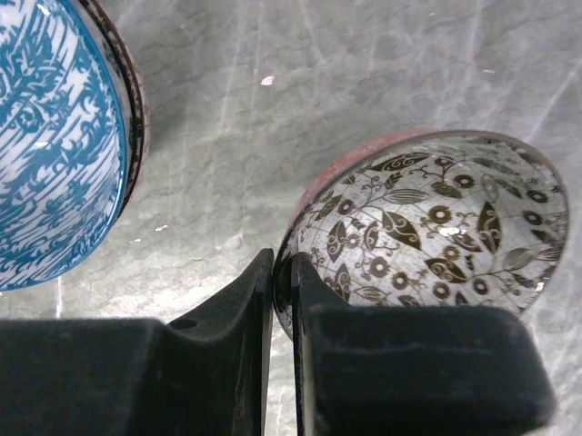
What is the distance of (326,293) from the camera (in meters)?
0.096

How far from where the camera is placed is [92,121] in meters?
0.140

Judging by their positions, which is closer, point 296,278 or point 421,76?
point 296,278

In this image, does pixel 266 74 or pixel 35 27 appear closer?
pixel 35 27

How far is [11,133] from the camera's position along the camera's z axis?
14.4cm

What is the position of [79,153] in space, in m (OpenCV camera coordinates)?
(-0.089, -0.026, 0.145)

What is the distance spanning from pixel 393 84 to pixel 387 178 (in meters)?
0.047

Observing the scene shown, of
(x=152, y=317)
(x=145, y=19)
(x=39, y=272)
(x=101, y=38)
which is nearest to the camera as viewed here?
(x=101, y=38)

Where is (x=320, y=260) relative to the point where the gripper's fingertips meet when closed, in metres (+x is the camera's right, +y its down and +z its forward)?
(0.014, 0.005, 0.026)

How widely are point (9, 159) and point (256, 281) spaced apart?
0.122m

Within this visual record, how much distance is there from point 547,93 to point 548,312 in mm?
131

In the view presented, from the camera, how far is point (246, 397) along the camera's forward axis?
0.252 ft

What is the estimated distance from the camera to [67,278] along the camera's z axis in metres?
0.199

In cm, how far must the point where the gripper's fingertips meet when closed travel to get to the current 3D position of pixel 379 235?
5.7

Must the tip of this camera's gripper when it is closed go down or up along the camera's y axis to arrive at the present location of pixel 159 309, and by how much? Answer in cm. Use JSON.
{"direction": "down", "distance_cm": 3.8}

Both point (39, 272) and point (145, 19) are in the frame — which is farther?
point (145, 19)

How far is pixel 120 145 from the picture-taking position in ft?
0.334

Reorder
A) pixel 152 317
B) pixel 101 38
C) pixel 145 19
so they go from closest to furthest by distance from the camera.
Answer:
pixel 101 38 → pixel 145 19 → pixel 152 317

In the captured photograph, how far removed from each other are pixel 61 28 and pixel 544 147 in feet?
0.734

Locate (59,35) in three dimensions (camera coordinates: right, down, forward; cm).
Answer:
(-8.4, -6.4, 12.5)

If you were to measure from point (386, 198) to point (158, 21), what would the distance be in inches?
5.31

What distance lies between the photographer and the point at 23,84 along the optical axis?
13.8cm

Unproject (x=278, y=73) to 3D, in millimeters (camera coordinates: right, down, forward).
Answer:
(-9, -68, 170)

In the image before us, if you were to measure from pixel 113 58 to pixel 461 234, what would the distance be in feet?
0.536

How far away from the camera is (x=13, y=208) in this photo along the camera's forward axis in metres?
0.143

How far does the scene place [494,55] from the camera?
0.172 metres

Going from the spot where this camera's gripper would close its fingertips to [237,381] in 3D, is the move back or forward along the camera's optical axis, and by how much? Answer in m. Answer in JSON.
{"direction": "back", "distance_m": 0.085}
